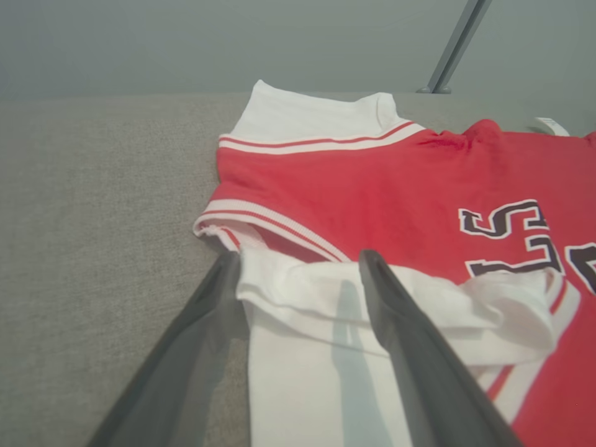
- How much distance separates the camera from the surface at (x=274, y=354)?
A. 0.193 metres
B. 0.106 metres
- B.
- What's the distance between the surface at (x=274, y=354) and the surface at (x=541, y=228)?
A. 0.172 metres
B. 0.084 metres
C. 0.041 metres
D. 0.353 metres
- A.
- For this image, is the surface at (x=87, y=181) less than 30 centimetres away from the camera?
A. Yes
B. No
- A.
